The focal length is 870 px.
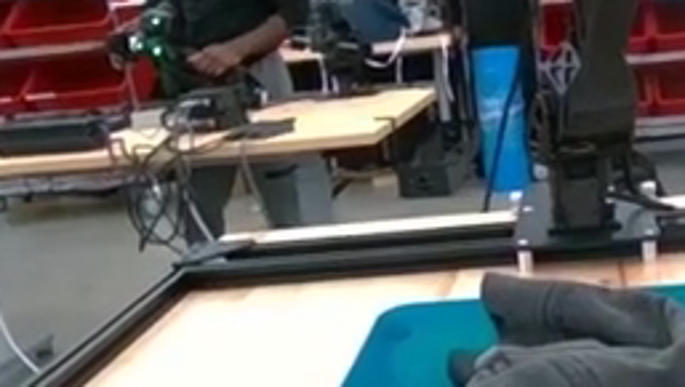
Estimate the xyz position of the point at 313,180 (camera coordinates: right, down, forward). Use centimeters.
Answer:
(-7.5, -3.4, 267.5)

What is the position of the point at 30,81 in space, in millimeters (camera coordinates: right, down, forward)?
(-1585, -560, 5065)

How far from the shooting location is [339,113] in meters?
2.557

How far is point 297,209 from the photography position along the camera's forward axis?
8.371 ft

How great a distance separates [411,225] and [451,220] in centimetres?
4.2

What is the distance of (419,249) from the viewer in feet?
2.749

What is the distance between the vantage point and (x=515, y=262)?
792 millimetres

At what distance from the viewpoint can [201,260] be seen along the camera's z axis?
0.895 metres

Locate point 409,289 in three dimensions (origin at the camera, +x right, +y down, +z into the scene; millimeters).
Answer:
(60, 86, 774)

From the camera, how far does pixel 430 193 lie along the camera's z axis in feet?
12.064

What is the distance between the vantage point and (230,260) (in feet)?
2.908

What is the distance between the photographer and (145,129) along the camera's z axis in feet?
8.482

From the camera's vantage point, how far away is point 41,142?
2543 millimetres
